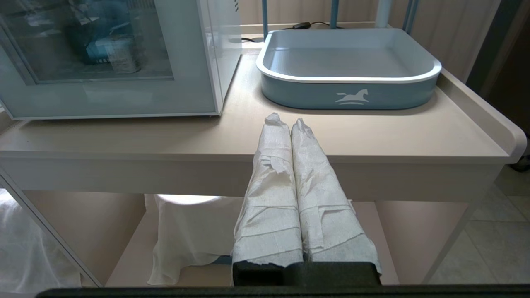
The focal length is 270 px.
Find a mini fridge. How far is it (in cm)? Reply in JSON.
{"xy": [215, 45], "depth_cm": 44.2}
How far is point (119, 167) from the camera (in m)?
0.443
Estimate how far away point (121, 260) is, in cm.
82.2
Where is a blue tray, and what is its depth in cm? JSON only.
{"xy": [348, 88], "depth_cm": 46.5}
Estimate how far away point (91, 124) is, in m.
0.488
